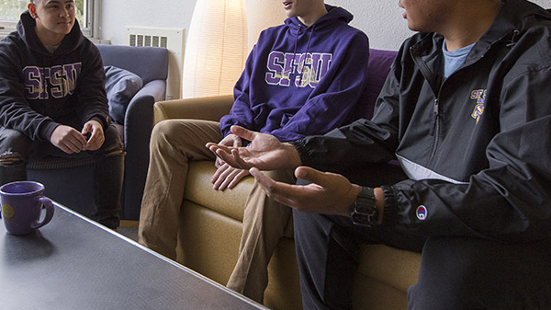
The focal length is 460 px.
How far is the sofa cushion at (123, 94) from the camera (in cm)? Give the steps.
Endpoints: (122, 68), (122, 125)
True span ≈ 29.5 cm
Apparent span = 125 - 68 = 57 px
Depth = focal length * true span / apparent span = 460 * 29.5 / 57 = 238.1 cm
